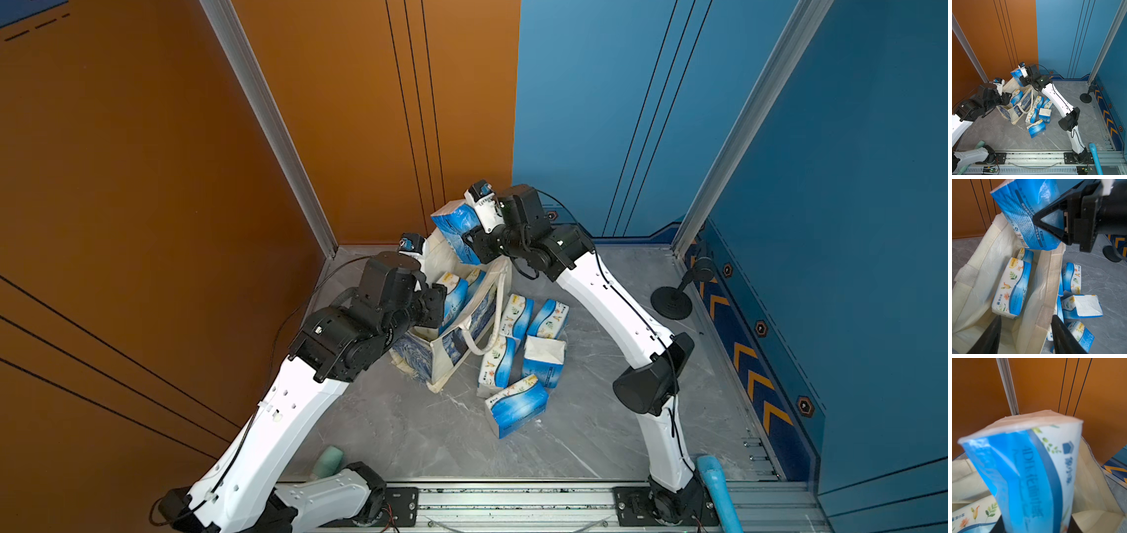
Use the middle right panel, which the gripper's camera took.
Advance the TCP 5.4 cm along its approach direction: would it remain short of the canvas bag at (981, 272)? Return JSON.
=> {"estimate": true}
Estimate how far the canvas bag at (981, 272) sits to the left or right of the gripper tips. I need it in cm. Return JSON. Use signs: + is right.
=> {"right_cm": -10.7}
